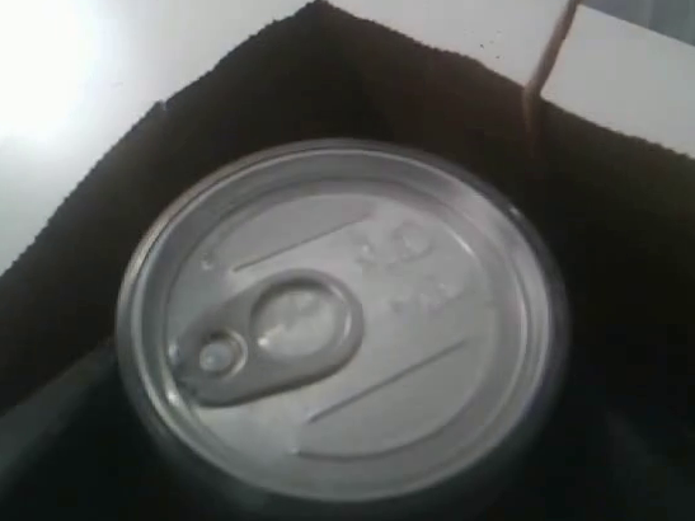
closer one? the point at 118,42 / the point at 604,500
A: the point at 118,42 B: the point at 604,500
B

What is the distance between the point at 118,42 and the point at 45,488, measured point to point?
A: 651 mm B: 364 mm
A

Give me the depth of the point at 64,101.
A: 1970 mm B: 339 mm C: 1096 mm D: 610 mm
D

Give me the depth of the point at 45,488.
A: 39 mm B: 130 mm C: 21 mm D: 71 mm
D

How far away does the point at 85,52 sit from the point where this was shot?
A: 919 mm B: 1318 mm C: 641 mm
C

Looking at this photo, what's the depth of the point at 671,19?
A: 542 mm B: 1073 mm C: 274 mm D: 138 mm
A

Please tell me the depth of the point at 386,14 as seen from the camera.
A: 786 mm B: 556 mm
B

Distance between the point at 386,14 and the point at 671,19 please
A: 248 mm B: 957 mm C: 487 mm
A

